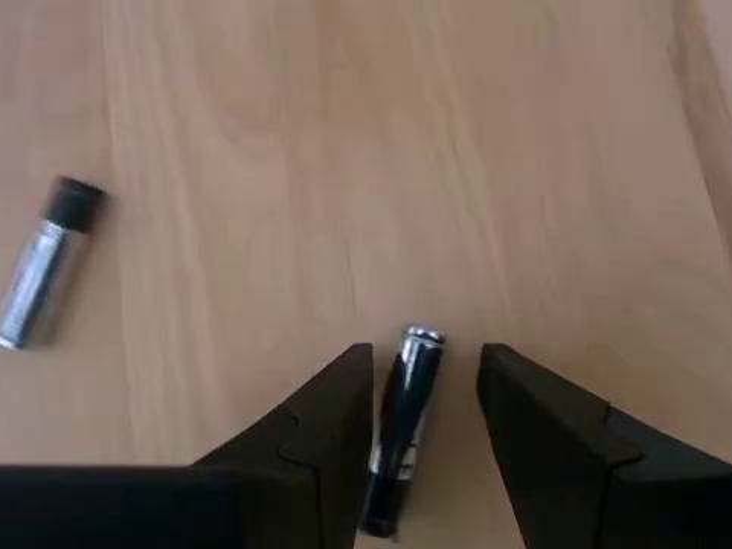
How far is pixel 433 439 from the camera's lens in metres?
0.10

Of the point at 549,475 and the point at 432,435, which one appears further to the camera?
the point at 432,435

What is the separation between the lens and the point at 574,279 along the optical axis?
9.7cm

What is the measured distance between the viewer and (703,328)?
0.301ft

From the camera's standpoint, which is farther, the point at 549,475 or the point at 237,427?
the point at 237,427

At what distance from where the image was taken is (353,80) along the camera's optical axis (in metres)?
0.11

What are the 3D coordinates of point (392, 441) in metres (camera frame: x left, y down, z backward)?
(-0.005, 0.033, -0.097)

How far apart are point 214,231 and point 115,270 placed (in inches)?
1.01

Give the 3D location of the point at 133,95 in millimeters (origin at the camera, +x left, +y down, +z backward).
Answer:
(56, -43, -122)

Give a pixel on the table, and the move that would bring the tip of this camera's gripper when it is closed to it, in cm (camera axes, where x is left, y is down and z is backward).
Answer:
[513,168], offset (-1.5, -4.3, 0.6)

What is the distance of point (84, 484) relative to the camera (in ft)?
0.12

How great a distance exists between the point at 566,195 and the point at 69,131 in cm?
11.8

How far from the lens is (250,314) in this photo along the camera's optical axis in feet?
0.36

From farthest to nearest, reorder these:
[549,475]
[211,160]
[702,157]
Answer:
1. [211,160]
2. [702,157]
3. [549,475]

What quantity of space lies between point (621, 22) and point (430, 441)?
3.81 inches

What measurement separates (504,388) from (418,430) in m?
0.02

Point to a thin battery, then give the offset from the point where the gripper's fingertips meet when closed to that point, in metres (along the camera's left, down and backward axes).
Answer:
[401, 412], offset (0.009, 0.007, 0.011)

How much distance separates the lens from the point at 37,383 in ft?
0.39

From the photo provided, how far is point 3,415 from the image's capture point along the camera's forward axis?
0.387 ft
